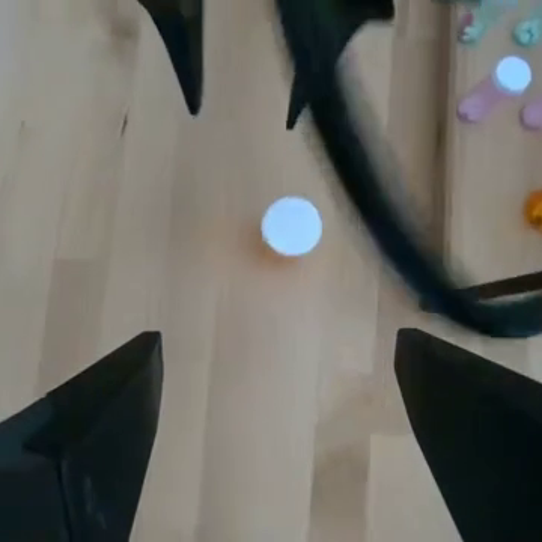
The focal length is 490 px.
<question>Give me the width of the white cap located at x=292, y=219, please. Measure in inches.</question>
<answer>about 1.8 in</answer>
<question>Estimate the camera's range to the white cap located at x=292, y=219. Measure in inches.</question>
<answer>about 14.4 in</answer>
